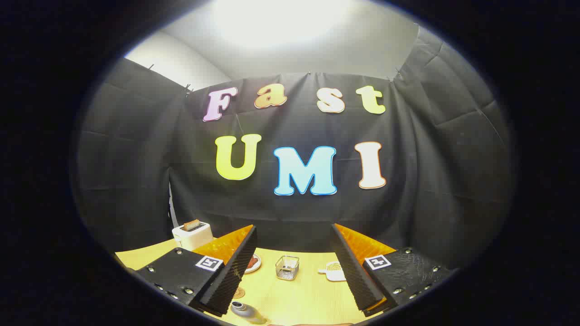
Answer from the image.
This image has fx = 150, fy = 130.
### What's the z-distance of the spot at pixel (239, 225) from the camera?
30.8 inches

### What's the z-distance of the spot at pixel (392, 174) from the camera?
27.3 inches

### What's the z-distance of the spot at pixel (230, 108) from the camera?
35.2 inches

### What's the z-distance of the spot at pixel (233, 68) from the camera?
70.5 inches

